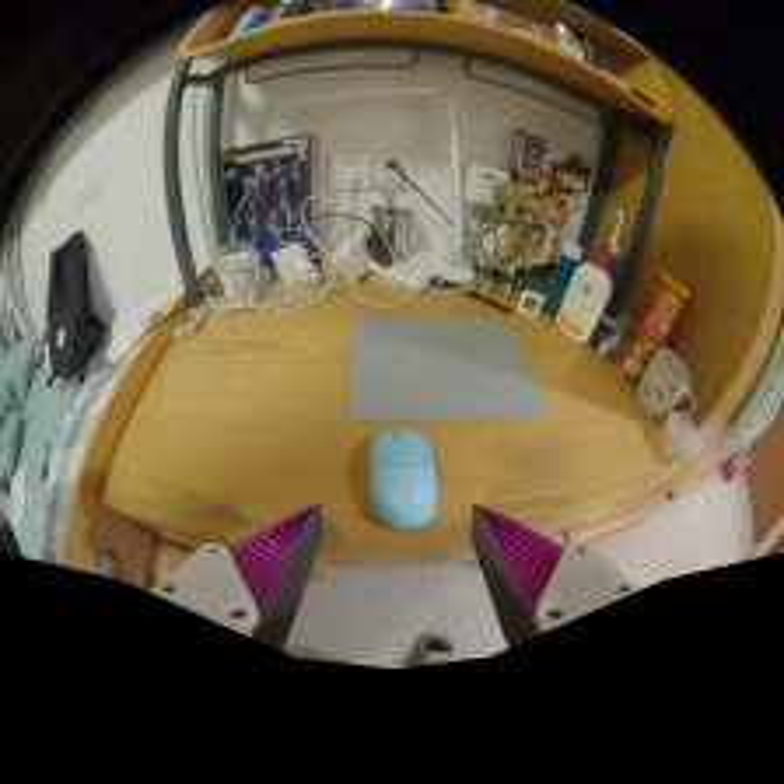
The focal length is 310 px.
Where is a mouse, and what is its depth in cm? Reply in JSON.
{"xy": [404, 484], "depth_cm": 26.6}
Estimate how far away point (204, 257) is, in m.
0.616
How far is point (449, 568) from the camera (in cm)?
91.8
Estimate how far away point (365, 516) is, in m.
0.279
